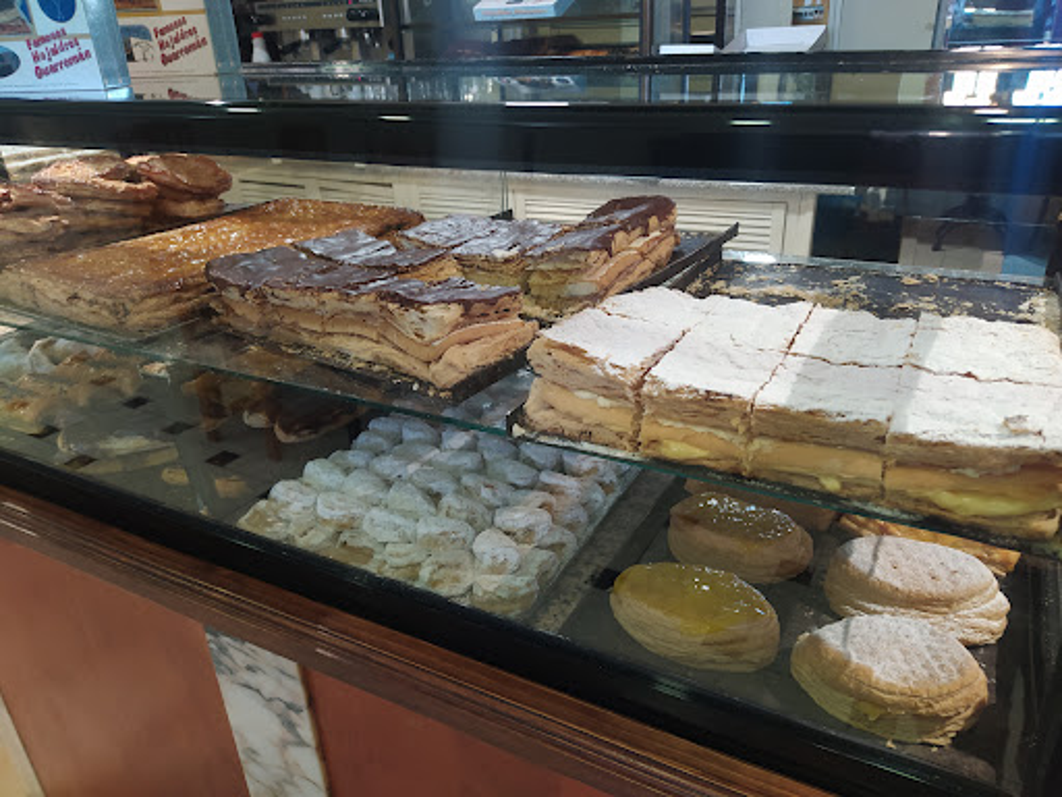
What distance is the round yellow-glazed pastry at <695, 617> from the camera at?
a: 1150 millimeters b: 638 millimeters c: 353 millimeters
b
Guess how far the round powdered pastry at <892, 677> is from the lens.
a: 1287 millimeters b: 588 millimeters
b
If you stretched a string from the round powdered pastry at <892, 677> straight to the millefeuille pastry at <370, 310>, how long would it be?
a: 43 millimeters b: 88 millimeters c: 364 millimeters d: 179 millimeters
c
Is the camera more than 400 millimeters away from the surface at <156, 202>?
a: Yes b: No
a
